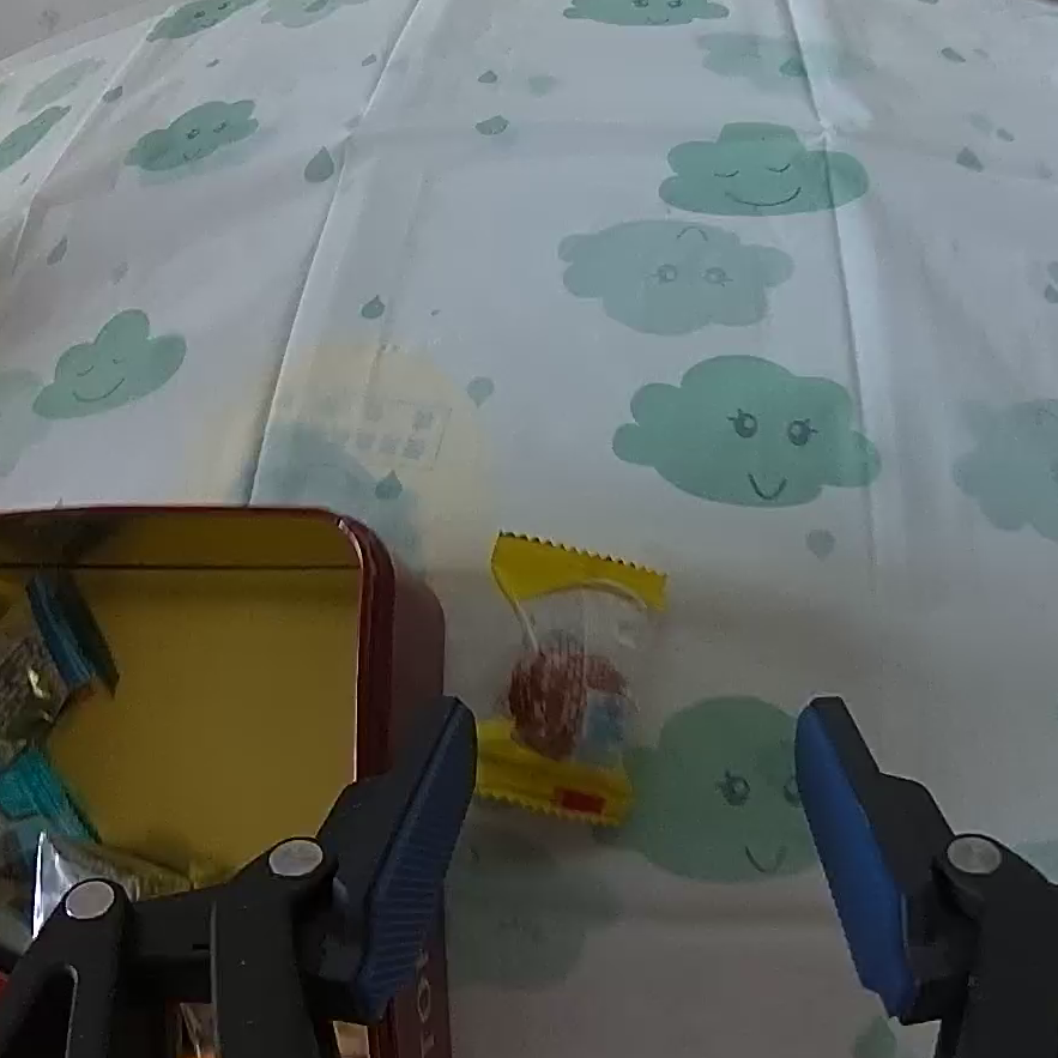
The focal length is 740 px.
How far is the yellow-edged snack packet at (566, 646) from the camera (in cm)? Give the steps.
True span ≈ 5.9 cm
Opposite edges: (538, 810), (583, 551)
Span in the image = √((583 - 538)² + (810 - 551)²) = 263 px
Depth = focal length · true span / span in the image = 740 · 5.9 / 263 = 16.6 cm
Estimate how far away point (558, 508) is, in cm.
18.7
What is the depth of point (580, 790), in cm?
15.3
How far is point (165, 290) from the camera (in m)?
0.212
